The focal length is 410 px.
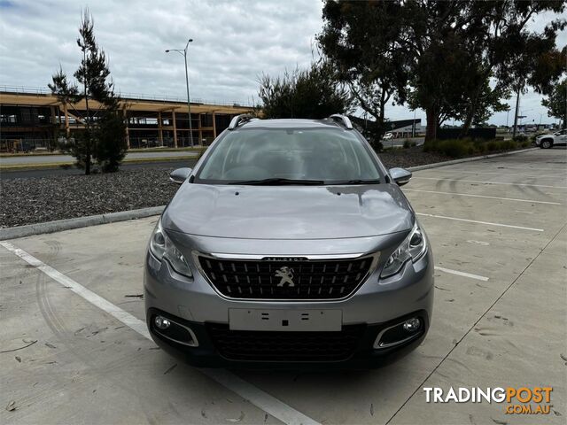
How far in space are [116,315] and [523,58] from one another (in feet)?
81.7

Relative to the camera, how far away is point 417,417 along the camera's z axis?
2.26 metres

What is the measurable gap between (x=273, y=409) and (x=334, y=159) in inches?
80.3

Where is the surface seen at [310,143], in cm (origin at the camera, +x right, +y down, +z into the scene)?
(25, -62, 373)

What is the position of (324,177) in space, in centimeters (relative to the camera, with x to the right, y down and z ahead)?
(33, -28, 326)

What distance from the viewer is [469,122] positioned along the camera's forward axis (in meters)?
25.0

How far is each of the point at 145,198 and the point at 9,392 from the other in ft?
19.9

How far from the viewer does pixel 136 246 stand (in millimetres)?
5449

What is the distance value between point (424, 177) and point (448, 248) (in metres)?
9.05

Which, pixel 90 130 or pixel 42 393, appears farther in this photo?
pixel 90 130

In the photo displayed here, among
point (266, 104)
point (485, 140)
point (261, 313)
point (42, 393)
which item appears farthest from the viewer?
point (485, 140)

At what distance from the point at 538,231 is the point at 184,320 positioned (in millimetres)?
6053

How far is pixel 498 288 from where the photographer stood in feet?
13.3

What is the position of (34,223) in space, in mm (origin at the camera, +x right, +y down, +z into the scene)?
(-3890, 173, 6391)

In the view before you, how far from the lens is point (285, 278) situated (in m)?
2.14

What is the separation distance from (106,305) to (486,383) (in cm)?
308

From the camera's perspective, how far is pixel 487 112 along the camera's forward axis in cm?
5456

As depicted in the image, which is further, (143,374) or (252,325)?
(143,374)

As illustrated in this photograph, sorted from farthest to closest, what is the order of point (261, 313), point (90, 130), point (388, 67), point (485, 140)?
point (485, 140)
point (388, 67)
point (90, 130)
point (261, 313)

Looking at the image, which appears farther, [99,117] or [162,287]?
[99,117]

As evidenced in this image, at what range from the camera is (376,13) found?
61.0 ft

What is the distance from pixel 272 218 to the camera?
95.9 inches

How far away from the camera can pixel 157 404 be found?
2.38m
